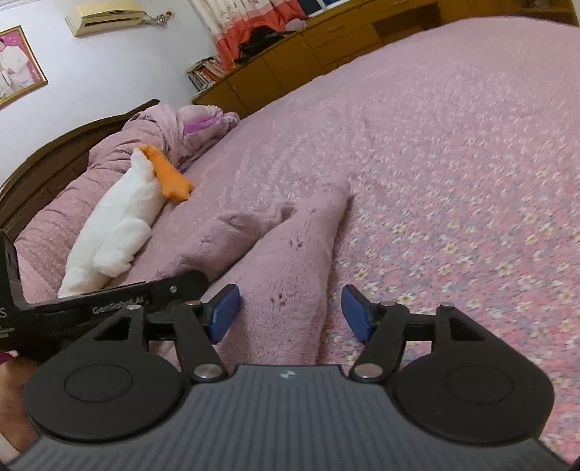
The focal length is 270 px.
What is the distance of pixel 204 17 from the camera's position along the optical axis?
190.5cm

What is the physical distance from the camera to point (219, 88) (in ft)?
7.026

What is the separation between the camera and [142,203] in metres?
0.718

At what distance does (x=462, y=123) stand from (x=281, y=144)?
406 millimetres

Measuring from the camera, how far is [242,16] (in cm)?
182.2

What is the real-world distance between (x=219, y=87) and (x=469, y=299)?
2491 mm

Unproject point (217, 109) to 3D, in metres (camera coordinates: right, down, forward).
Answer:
(-0.431, -0.697, 1.459)

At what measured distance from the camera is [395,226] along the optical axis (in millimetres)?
218

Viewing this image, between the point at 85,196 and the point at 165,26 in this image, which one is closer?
the point at 85,196

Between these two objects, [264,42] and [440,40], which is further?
[264,42]

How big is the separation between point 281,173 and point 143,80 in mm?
2115

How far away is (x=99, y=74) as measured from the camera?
1.387m

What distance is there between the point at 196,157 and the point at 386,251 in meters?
1.270

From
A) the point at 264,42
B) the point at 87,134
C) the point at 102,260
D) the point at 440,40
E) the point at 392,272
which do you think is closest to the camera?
the point at 392,272

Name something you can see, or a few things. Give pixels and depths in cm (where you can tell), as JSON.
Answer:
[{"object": "bunched quilt", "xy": [156, 134], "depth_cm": 102.9}, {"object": "flat knitted strip", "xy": [294, 275]}]

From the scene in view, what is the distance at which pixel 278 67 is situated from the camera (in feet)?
6.349

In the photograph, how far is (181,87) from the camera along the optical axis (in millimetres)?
2201

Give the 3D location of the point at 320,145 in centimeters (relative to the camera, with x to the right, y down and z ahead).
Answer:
(5.3, -14.6, 46.8)
